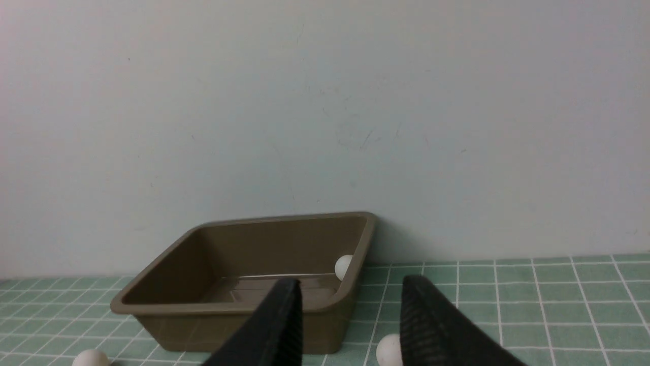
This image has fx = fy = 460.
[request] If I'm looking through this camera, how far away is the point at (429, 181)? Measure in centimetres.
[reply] 62.7
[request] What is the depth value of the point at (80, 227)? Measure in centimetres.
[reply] 81.6
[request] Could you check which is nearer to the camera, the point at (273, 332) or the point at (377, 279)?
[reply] point at (273, 332)
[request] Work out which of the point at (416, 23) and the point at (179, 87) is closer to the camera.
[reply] point at (416, 23)
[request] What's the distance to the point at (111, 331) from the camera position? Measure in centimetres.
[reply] 67.3
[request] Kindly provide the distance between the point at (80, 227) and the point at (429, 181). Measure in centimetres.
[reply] 61.3
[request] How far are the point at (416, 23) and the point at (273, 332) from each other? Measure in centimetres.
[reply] 52.5
